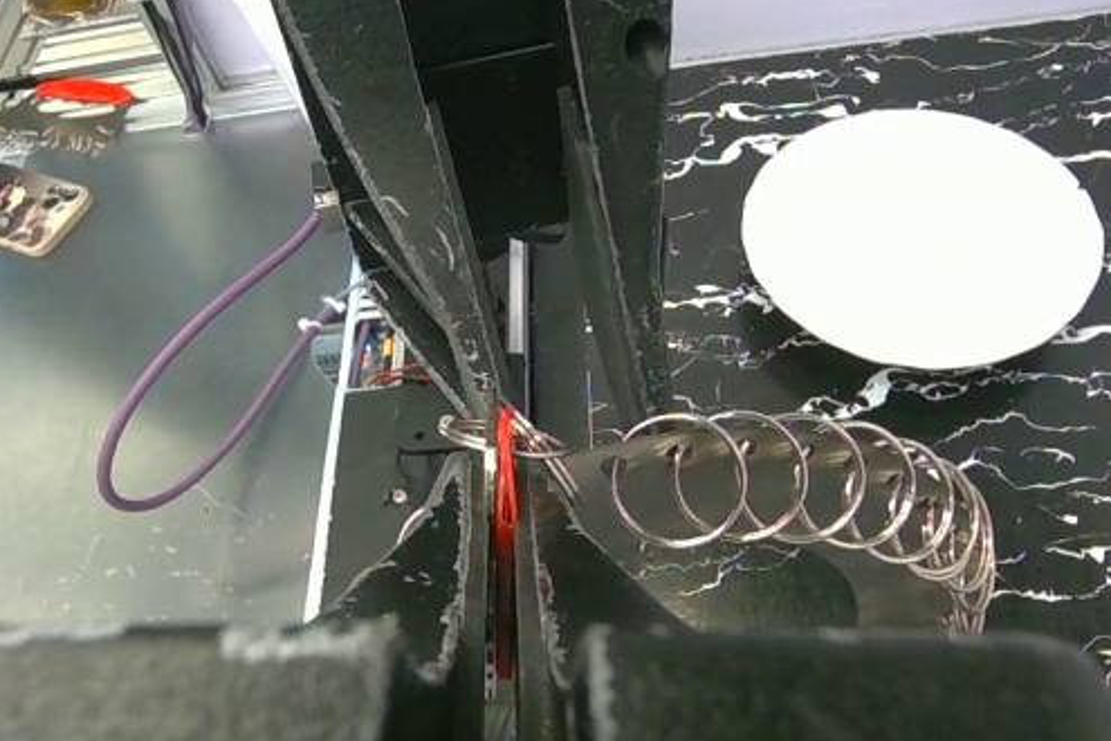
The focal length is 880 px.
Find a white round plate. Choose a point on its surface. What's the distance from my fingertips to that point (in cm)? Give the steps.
Where the fingertips would meet: pixel (501, 472), depth ~ 14.9 cm
White round plate: pixel (919, 236), depth ~ 57.3 cm
Forward = object depth - fingertip depth = 57.3 - 14.9 = 42.4 cm
Right of the fingertips ~ 26.9 cm
Down from the fingertips ~ -9.8 cm
Straight-line distance = sqrt(forward**2 + right**2 + down**2) = sqrt(42.4**2 + 26.9**2 + (-9.8)**2) = 51.2 cm
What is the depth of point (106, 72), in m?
0.858
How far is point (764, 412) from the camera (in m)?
0.540
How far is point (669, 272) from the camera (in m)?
0.606
